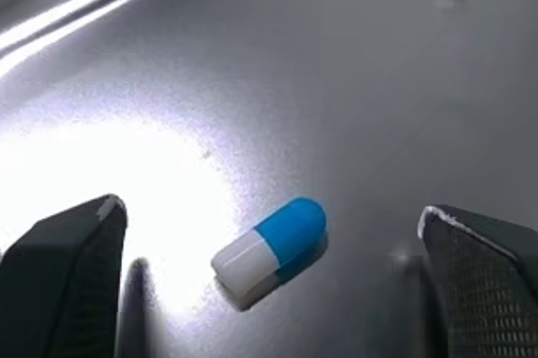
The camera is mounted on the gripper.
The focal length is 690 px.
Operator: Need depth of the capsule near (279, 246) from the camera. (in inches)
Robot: About 4.3 inches.
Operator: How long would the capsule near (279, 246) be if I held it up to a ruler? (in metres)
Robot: About 0.020 metres.
